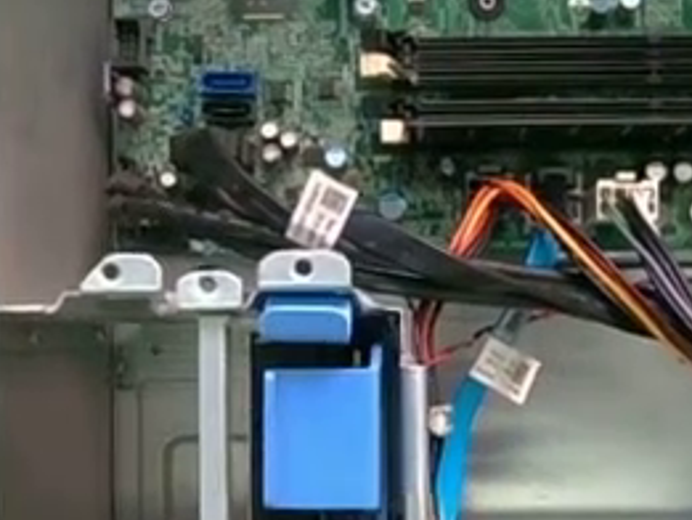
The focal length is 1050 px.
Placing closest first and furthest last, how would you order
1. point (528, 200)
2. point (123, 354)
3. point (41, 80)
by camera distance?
point (41, 80), point (528, 200), point (123, 354)

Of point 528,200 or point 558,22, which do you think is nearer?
point 528,200

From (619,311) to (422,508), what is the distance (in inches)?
4.00

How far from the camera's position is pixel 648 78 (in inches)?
12.87

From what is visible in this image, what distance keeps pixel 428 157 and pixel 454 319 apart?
65 mm

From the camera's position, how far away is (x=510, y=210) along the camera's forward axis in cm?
33.0

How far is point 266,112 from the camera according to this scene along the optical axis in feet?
1.117

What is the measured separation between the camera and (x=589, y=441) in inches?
13.52

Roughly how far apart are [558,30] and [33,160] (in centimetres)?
16.8

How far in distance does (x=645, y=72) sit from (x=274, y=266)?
181mm

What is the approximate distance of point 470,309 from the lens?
29.2cm

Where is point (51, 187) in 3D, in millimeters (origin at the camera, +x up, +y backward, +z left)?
(19, -281, 76)

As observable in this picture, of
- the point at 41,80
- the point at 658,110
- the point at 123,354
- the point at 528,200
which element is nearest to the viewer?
the point at 41,80

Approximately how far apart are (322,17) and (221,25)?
0.032 meters

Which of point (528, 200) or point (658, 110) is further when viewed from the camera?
point (658, 110)

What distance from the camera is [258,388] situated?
197mm

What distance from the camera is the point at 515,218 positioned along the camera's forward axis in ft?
1.085

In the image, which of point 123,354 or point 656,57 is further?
point 123,354

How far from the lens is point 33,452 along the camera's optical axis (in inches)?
10.73

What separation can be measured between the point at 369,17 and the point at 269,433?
0.185 meters

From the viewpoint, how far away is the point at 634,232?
0.956 ft

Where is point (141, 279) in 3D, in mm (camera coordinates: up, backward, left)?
(-4, -197, 37)

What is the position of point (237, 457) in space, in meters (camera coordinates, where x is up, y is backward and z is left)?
(-0.038, -0.201, 0.021)
